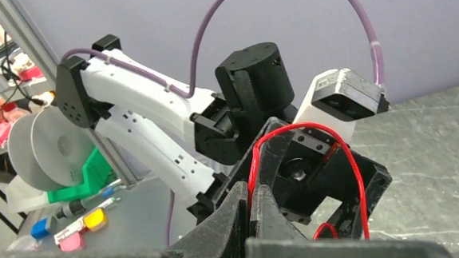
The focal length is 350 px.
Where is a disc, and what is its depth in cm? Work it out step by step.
Location: (63, 145)
Endpoints: (32, 125), (81, 166)
Apparent span = sqrt((81 - 32)^2 + (166 - 125)^2) = 64 px
Physical span ≈ 14.6 cm
Depth = focal length * physical span / apparent span = 350 * 14.6 / 64 = 79.8 cm
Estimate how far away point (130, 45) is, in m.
0.699
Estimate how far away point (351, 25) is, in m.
0.752
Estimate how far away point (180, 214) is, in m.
0.759
